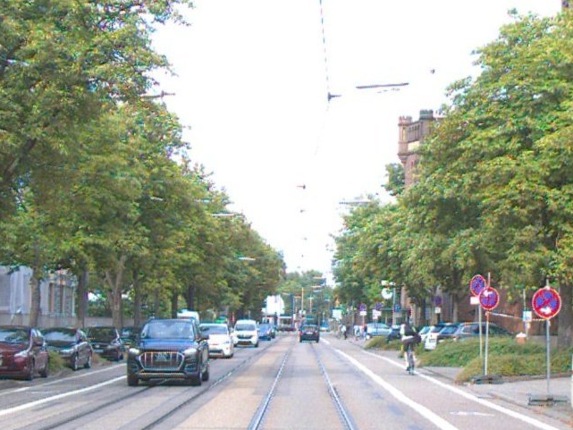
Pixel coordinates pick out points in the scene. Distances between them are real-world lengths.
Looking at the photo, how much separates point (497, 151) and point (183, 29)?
38.7 feet

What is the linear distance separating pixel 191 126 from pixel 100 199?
1889 centimetres

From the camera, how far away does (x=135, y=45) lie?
35.6 meters

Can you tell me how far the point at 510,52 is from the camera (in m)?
45.3

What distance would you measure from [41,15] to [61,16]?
74cm

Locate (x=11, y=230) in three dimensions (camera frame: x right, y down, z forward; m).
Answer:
(-8.77, 0.46, 46.20)

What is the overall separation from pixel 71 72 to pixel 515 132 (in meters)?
15.7

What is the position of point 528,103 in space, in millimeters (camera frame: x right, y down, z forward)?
(7198, -3158, 43116)

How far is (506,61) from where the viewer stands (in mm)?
45374

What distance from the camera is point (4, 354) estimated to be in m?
41.1

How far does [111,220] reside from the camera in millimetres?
58670

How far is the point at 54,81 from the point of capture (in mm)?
34760

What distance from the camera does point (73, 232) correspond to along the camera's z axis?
186 ft

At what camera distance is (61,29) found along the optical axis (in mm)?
37323

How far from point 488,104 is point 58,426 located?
85.4ft

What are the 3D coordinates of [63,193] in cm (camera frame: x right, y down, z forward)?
(-727, -64, 4725)

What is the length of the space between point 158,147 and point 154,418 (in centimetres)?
4295

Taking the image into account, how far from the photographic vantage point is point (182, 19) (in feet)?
121
